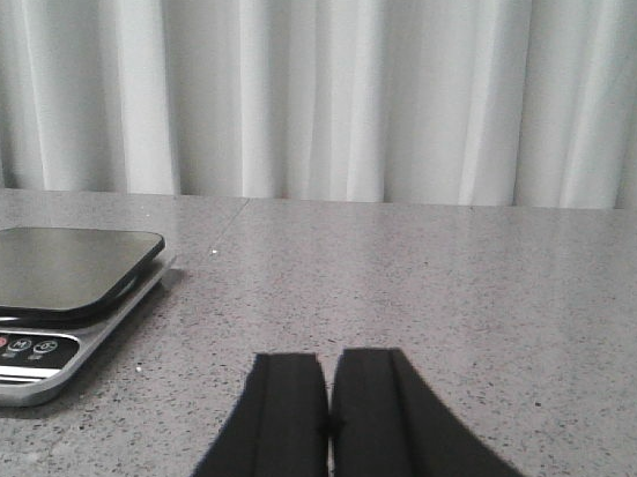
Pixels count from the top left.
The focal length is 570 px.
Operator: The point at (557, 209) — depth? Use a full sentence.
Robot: The point at (557, 209) sits 69.7 centimetres from the camera.
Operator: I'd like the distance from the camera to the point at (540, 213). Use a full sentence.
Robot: Along the camera's viewing axis, the point at (540, 213) is 68.6 centimetres out.
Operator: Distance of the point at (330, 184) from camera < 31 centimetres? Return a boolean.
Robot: False
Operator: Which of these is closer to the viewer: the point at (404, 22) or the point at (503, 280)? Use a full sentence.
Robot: Checking the point at (404, 22) against the point at (503, 280), the one with less depth is the point at (503, 280).
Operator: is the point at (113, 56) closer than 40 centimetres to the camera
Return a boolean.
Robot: False
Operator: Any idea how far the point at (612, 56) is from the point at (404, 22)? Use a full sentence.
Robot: The Euclidean distance from the point at (612, 56) to the point at (404, 22) measures 23.8 centimetres.
